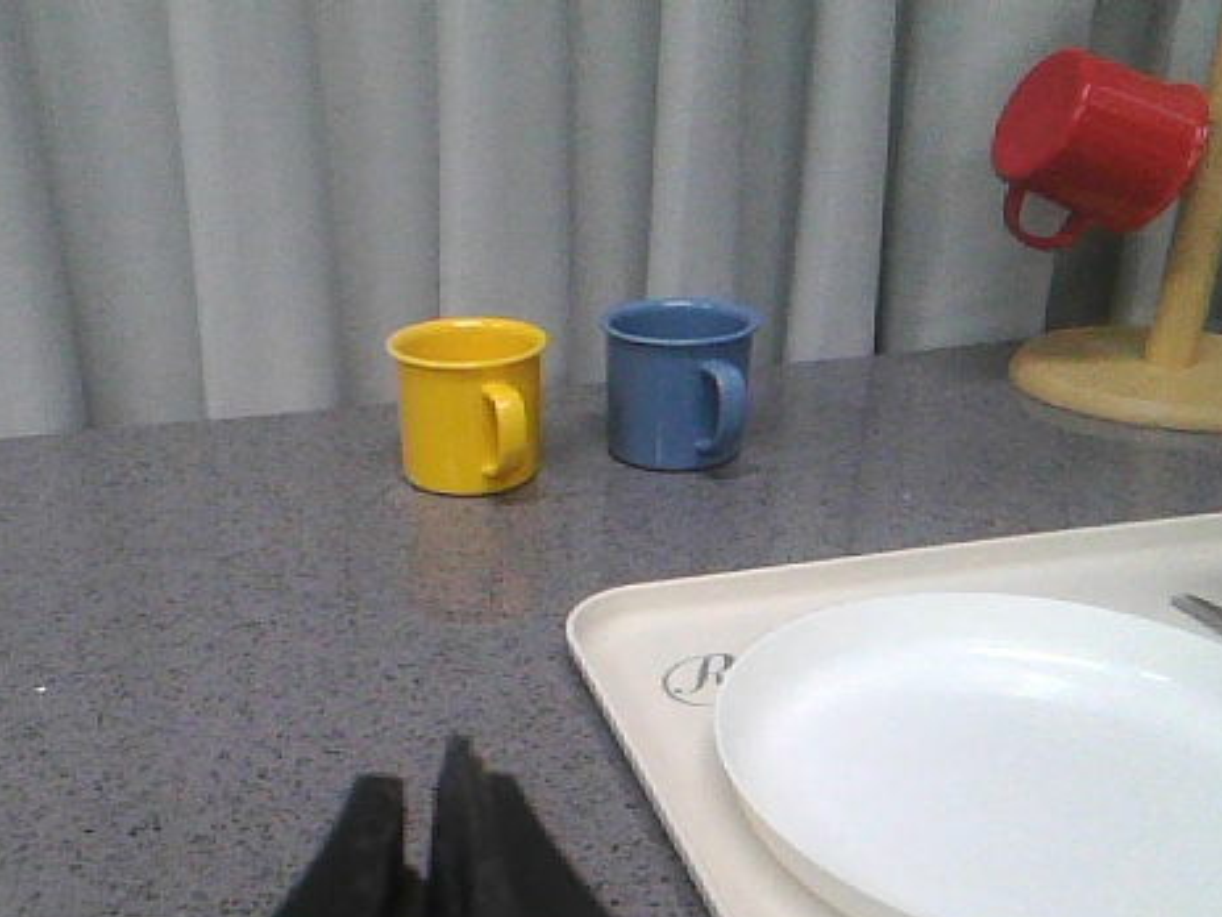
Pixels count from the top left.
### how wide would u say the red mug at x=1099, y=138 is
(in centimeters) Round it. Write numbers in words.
Nine centimetres

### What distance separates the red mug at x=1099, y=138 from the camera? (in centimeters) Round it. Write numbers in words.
Sixty-two centimetres

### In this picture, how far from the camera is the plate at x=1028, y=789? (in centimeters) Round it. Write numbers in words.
Thirty-eight centimetres

